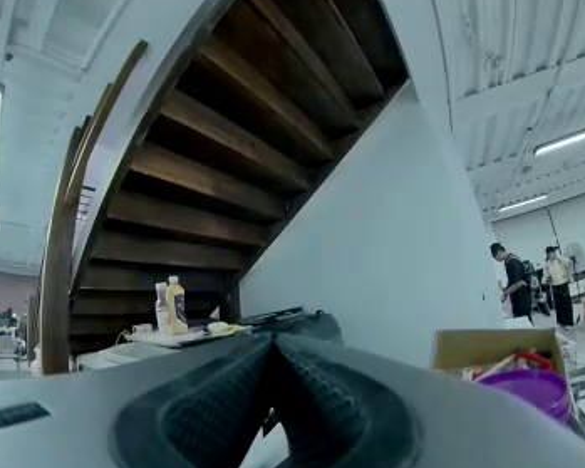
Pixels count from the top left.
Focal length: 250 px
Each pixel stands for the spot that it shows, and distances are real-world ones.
Measured point to point, pixel 185,9 and pixel 233,143 are 67.1 cm apart.
Between pixel 124,27 and pixel 362,17, the one more in the foreground is pixel 124,27.
Pixel 233,143 appears at a camera distance of 119.7 cm.
The actual distance between pixel 124,27 and pixel 391,185 is close to 174.5 cm.
As the crow flies, pixel 362,17 to pixel 334,46 is 27.8 cm.
